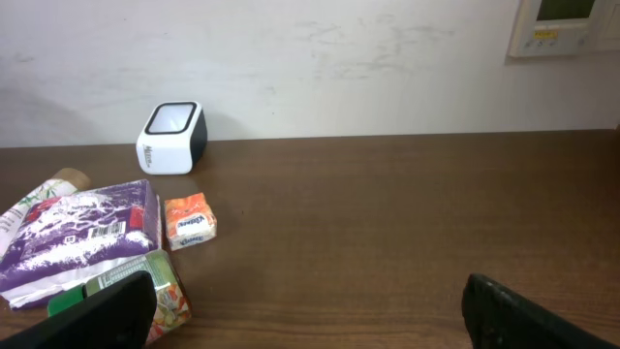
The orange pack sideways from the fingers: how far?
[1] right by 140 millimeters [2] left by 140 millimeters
2
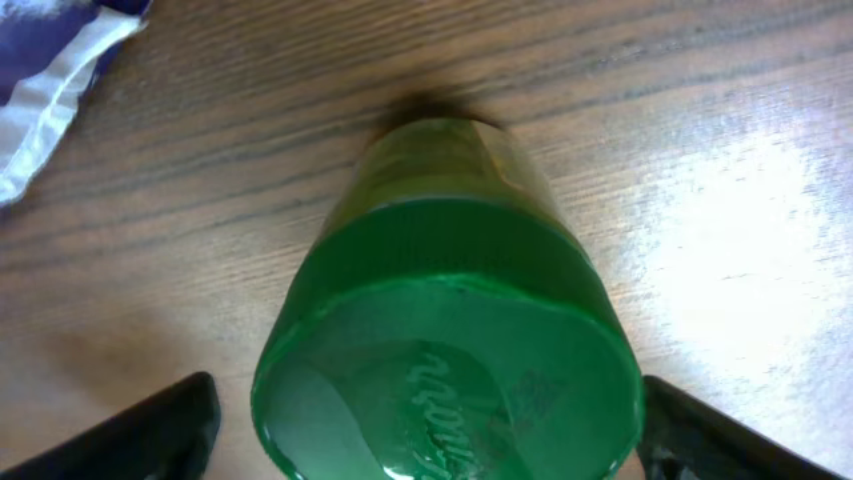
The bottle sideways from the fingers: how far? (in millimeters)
right by 4 millimeters
